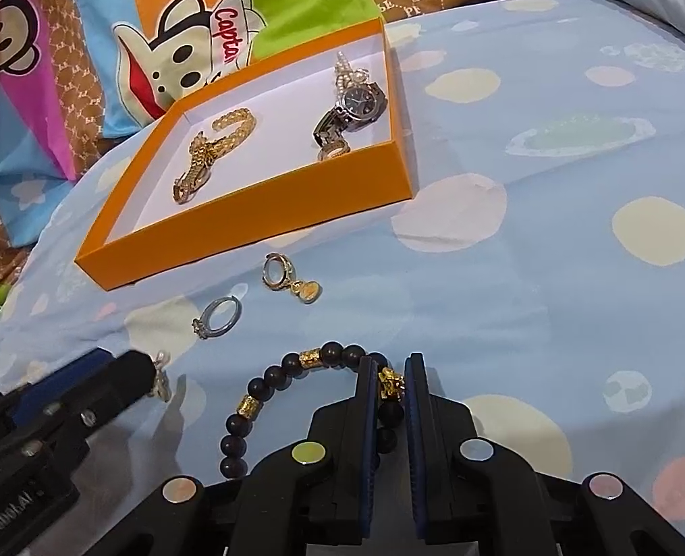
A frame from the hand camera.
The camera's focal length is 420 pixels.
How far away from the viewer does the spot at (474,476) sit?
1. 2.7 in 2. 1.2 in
1.
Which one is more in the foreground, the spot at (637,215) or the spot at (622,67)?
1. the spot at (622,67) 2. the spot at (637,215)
2.
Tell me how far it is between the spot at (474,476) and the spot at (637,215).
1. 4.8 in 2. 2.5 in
1.
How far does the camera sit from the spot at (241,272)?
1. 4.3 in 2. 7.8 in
2.
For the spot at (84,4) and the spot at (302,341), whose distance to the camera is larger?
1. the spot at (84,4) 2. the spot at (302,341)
1.
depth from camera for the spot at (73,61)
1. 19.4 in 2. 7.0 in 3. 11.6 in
1.
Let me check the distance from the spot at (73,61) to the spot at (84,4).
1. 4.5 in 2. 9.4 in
1.
